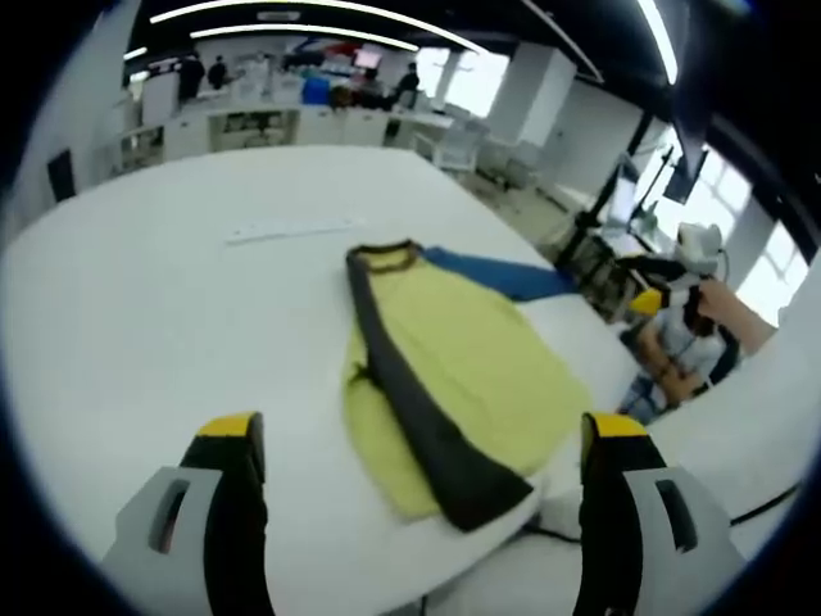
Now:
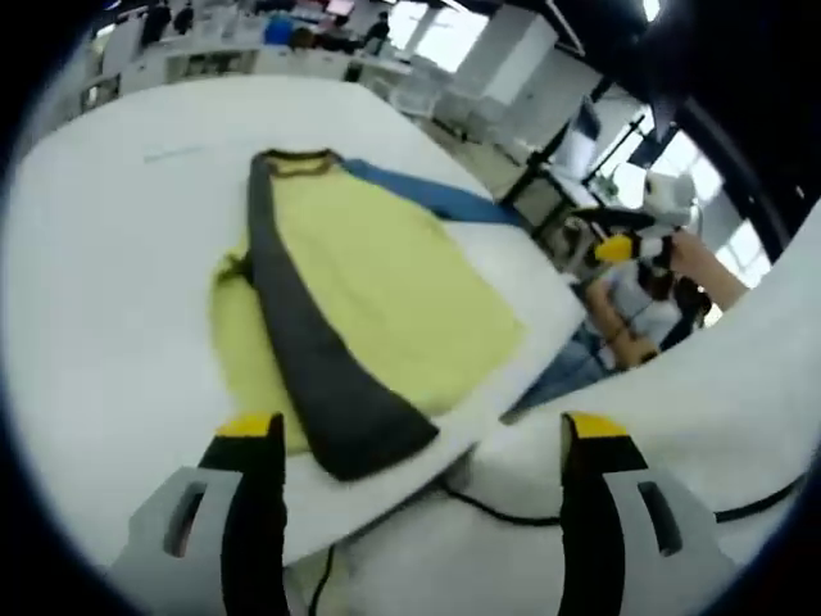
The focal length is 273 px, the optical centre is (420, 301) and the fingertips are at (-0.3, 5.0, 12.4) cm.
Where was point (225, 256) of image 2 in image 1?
[350, 363]
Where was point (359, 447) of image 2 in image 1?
[474, 504]
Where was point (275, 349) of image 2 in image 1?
[408, 441]
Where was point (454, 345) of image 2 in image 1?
[538, 417]
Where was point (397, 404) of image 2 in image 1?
[499, 470]
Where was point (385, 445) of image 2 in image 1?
[493, 502]
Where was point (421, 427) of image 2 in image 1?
[518, 485]
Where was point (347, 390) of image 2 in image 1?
[461, 462]
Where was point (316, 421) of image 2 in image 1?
[446, 491]
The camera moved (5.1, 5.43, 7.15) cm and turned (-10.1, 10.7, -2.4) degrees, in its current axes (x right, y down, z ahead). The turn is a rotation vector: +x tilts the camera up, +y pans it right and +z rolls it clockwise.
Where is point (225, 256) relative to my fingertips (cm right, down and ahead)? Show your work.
Match in image 1: (350, 363)
Lens distortion: too large to triangulate
Estimated depth: about 20.8 cm
Right of the camera: about -18.6 cm
Down from the camera: about -4.3 cm
From the fingertips = (right, down, depth) - fingertips = (-18.6, -4.3, 20.8) - (-0.3, 5.0, 12.4) = (-18.3, -9.3, 8.4) cm
Is that point where the fingertips would close? no
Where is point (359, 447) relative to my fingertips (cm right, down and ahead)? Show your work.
Match in image 1: (474, 504)
Lens distortion: too large to triangulate
Estimated depth: about 18.3 cm
Right of the camera: about -4.7 cm
Down from the camera: about 11.1 cm
From the fingertips = (right, down, depth) - fingertips = (-4.7, 11.1, 18.3) - (-0.3, 5.0, 12.4) = (-4.4, 6.1, 5.9) cm
Is that point where the fingertips would close? no
